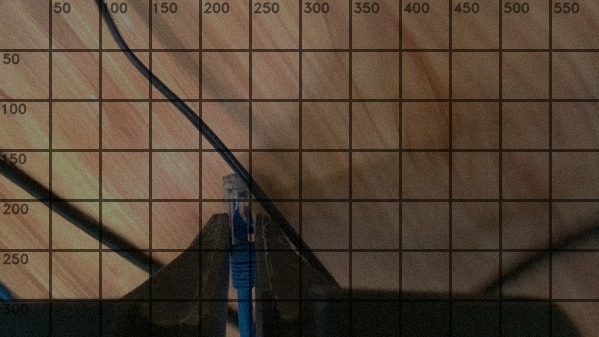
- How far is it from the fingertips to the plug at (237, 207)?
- 0.4 in
